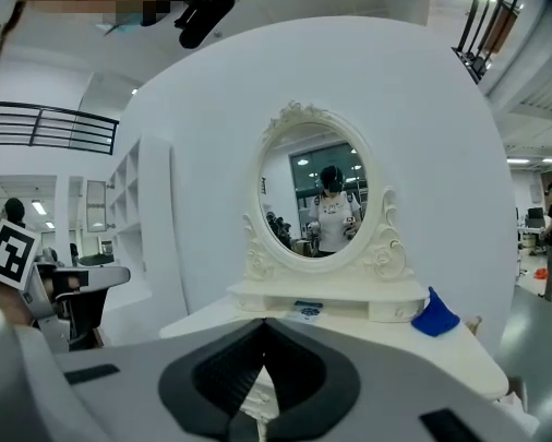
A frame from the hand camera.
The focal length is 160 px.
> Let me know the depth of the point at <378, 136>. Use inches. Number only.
21.3
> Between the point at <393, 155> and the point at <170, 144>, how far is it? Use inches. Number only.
57.4
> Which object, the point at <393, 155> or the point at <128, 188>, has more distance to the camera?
point at <128, 188>
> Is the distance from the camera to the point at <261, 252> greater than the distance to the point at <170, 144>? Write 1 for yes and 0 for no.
0
